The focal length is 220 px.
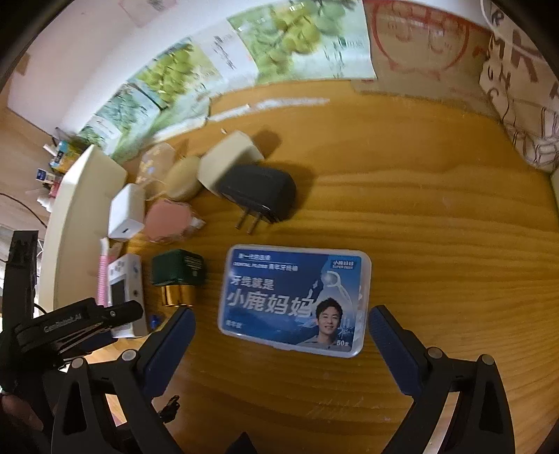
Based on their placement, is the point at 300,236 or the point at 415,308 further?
the point at 300,236

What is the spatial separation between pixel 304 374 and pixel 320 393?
0.75 inches

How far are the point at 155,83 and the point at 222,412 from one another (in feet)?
1.508

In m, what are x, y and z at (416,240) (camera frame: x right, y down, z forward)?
(0.094, -0.005, 0.132)

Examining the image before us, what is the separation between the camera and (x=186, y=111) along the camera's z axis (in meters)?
0.262

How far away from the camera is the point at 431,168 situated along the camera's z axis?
138mm

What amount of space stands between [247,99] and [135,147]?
0.779ft

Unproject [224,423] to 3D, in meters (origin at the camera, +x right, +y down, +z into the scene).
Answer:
(-0.052, 0.158, 0.140)

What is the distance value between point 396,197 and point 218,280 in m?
0.156

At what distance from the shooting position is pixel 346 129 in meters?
0.169

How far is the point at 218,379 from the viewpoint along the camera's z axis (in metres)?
0.152

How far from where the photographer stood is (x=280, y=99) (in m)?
0.204

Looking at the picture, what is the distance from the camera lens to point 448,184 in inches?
5.15

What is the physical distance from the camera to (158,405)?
164 millimetres

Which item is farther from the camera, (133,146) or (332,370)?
(133,146)

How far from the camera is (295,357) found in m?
0.140

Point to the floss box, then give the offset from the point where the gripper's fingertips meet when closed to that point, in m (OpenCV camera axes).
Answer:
(293, 300), offset (0.005, -0.007, -0.014)

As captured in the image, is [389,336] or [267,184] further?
[267,184]
